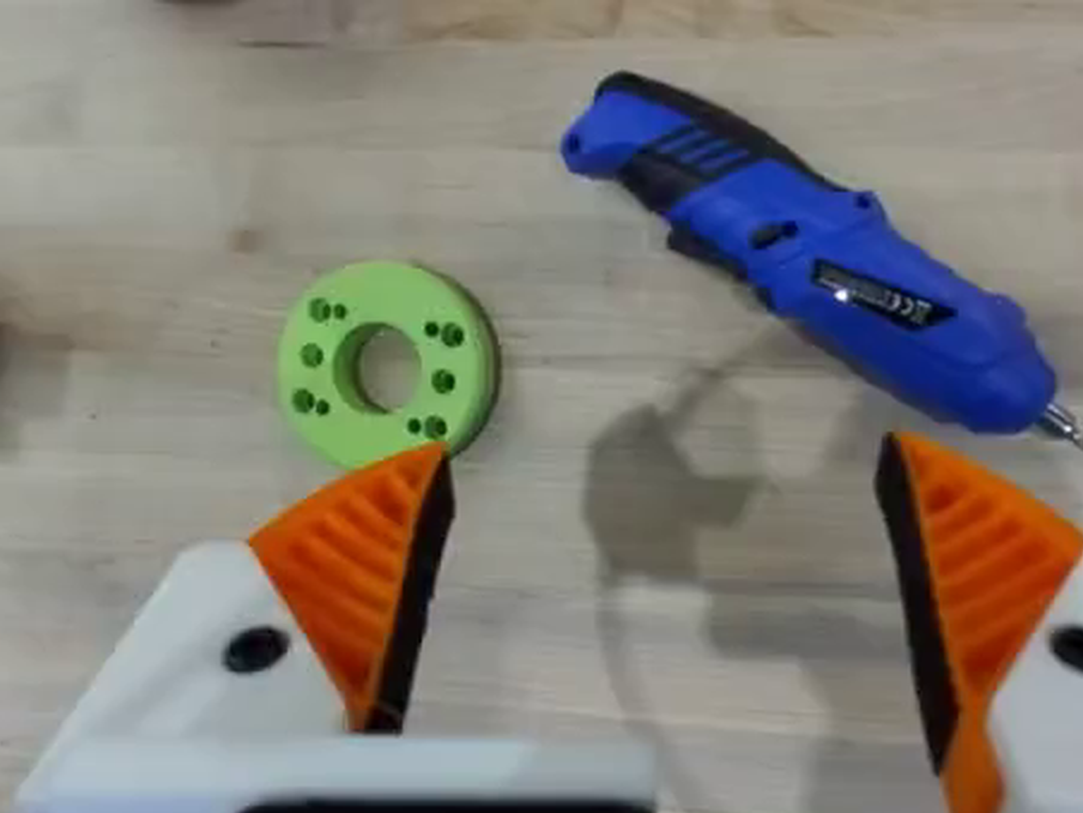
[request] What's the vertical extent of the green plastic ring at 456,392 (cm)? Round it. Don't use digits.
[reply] Two centimetres.
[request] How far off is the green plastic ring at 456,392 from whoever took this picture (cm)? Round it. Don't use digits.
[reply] Thirty-six centimetres.
